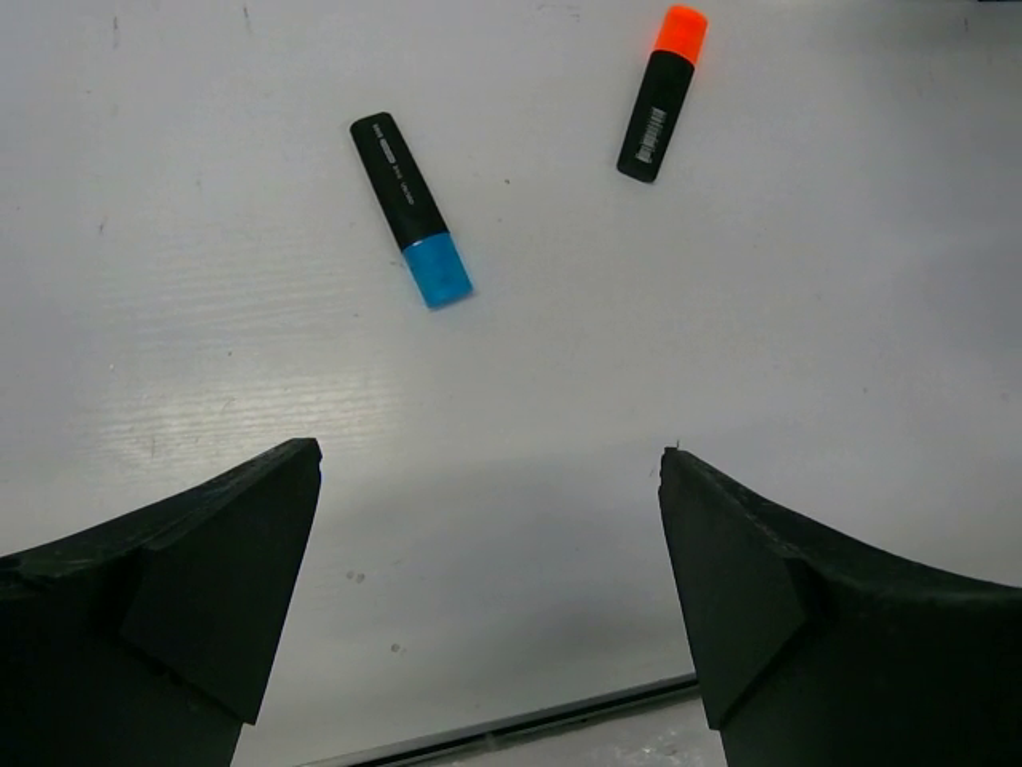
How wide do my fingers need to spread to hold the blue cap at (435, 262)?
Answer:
about 2.5 centimetres
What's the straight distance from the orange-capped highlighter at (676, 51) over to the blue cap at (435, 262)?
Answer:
about 18.8 centimetres
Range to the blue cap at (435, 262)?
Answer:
about 31.7 centimetres
